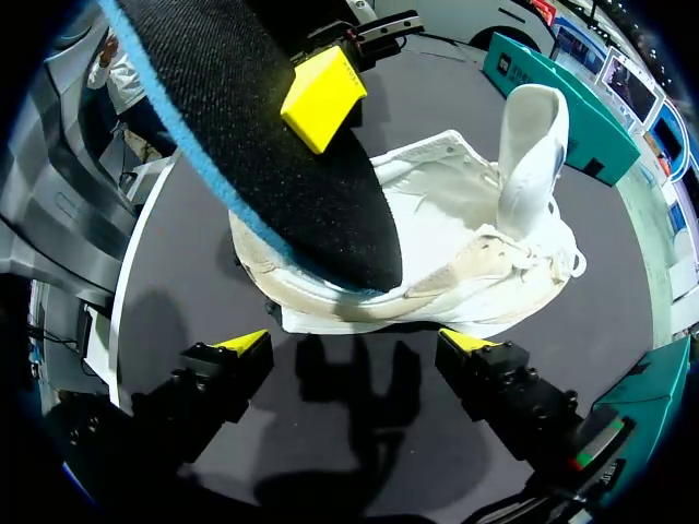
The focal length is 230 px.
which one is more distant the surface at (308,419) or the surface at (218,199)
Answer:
surface at (218,199)
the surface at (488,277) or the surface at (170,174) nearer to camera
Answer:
surface at (488,277)
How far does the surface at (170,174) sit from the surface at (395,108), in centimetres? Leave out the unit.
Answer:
36.5
